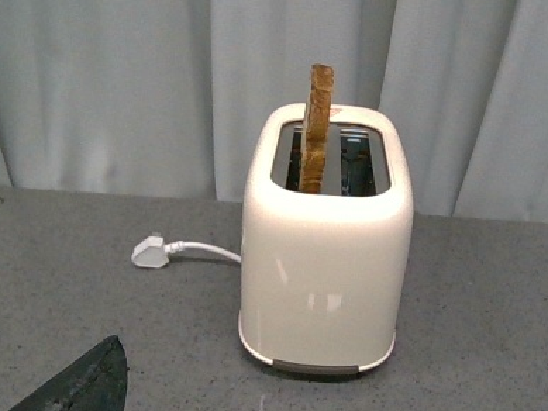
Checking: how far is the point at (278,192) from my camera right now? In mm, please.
Approximately 400 mm.
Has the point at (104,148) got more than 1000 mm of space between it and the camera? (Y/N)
N
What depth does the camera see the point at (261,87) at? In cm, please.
Its depth is about 64.7 cm.
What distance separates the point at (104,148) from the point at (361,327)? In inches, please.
Just about 16.9 in.
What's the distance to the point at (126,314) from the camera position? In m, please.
Estimated at 0.523 m.
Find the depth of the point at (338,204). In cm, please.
38.9 cm or so.
